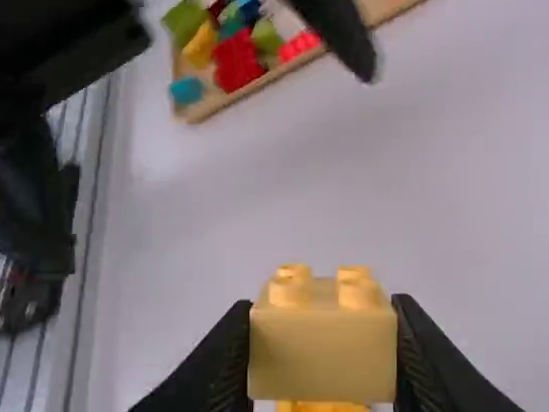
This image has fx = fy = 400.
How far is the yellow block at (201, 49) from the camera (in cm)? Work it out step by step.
True size: about 5.4 cm
Endpoints: (191, 63), (215, 31)
Apparent size = sqrt((215 - 191)^2 + (63 - 31)^2) = 40 px
Depth = focal length * true size / apparent size = 400 * 5.4 / 40 = 54.0 cm
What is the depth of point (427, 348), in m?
0.066
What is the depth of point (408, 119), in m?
0.372
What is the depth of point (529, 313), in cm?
25.7
